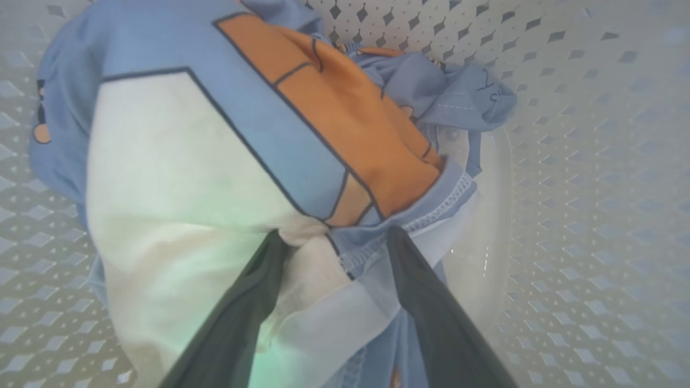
Estimate depth: the surface at (589,364). (in mm) Digits only.
111
depth from camera for the basket at (593,161)
(in mm) Digits only.
114
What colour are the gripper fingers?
The gripper fingers are dark grey.
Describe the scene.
A gripper with two dark fingers reaches into a pale basket with diamond-shaped holes. Inside is a crumpled piece of fabric in blue, orange and off-white, with dark printed lines. The fingers are at the fabric, near a stitched edge.
Can you estimate how far the surface at (101,343) is from the basket at (593,161)? (in mm) Digits only.
238
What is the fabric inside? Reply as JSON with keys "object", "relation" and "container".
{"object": "fabric", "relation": "in", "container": "basket"}
